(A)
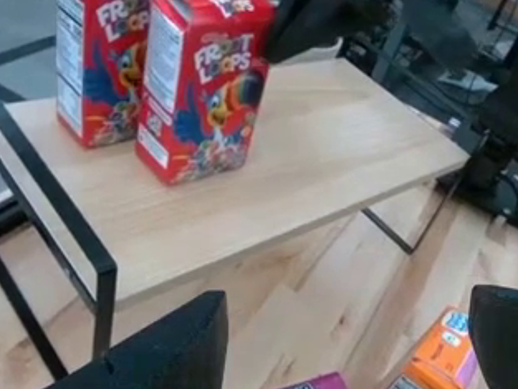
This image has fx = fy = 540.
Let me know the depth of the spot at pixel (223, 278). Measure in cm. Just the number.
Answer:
53.7
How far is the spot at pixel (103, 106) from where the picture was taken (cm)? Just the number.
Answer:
38.0
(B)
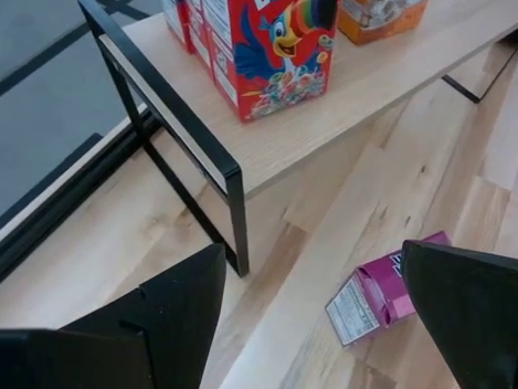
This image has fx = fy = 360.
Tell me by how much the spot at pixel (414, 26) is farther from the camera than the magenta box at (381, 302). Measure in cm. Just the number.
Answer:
9.9
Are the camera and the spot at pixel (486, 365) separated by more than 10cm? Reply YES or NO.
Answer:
NO.
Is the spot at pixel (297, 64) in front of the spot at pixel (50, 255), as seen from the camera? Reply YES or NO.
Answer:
YES.
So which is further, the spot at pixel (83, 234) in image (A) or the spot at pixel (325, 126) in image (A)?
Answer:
spot at pixel (325, 126) in image (A)
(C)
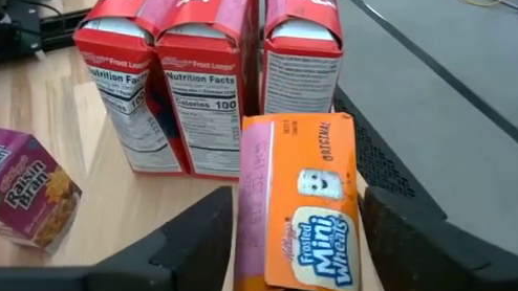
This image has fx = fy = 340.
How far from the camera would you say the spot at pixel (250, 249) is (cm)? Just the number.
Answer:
9.2
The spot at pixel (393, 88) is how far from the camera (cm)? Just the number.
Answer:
176.1
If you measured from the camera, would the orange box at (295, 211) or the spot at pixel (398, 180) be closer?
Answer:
orange box at (295, 211)
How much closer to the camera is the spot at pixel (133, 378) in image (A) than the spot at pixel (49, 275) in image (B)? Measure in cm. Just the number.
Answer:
28.7
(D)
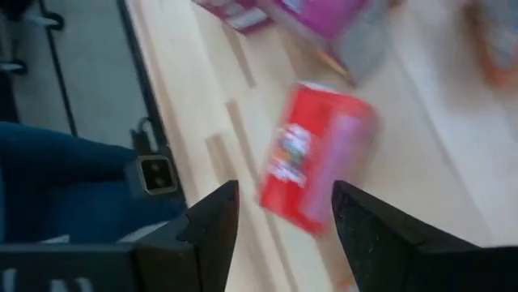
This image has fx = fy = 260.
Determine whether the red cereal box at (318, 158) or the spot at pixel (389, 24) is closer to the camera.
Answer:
red cereal box at (318, 158)
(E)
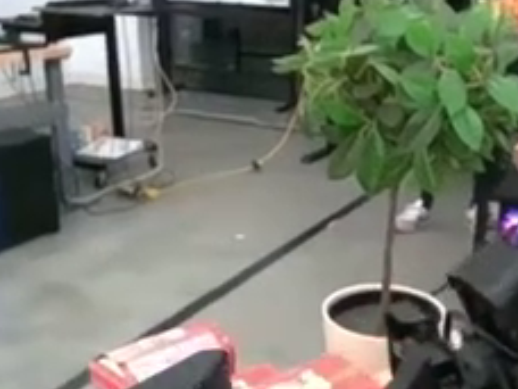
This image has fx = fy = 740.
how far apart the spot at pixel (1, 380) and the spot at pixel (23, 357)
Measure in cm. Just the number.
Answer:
13.8
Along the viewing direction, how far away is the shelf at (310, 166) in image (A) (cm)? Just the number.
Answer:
45.8
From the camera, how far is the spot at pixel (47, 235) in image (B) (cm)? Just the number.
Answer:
37.1
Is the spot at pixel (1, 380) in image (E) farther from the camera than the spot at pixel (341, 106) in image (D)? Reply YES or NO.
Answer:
YES.
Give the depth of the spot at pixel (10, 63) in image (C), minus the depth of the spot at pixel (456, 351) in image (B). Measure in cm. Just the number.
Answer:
48.0
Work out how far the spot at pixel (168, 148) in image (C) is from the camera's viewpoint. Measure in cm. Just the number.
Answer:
22.2
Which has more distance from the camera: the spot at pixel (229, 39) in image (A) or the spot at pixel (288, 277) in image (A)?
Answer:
spot at pixel (288, 277) in image (A)
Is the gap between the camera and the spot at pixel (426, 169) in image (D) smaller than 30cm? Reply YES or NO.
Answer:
YES.
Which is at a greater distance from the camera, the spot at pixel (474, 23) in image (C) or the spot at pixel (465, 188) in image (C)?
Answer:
spot at pixel (474, 23) in image (C)
